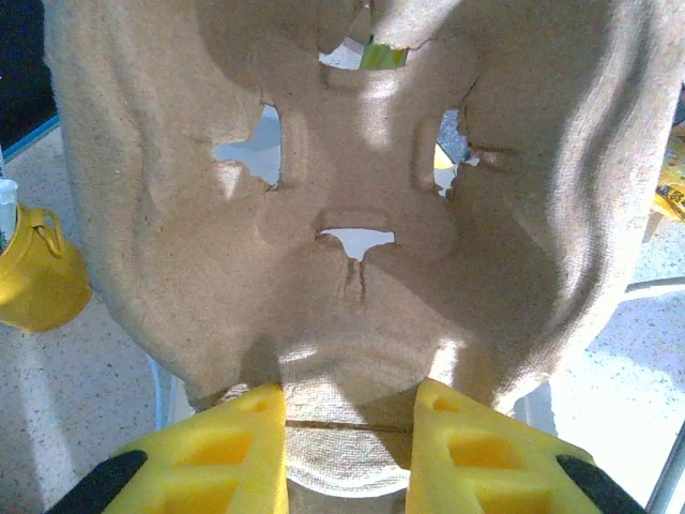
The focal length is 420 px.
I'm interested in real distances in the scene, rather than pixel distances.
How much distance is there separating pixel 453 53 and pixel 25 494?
0.446 meters

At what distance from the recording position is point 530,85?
81 mm

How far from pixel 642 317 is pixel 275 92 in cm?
44.5

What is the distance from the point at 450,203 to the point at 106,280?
0.270ft

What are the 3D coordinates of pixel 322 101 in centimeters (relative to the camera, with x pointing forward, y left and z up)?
(10.9, 0.5, 4.0)

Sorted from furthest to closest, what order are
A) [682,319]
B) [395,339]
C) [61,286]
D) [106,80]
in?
[682,319] → [61,286] → [395,339] → [106,80]

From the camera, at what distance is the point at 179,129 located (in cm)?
8.2

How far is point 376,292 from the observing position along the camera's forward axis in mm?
101

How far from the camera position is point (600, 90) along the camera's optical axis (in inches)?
2.70

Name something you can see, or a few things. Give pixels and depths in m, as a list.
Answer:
- cup tray (353, 290): 0.102 m

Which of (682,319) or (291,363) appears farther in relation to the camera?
(682,319)

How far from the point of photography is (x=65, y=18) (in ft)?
0.215

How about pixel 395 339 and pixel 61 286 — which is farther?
pixel 61 286

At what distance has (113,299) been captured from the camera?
0.082 m

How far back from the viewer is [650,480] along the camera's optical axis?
35.0cm

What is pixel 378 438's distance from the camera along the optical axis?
0.090 meters

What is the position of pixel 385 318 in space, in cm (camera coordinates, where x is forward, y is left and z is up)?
(9.5, -1.0, -1.4)

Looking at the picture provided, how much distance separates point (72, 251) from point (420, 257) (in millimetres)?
379
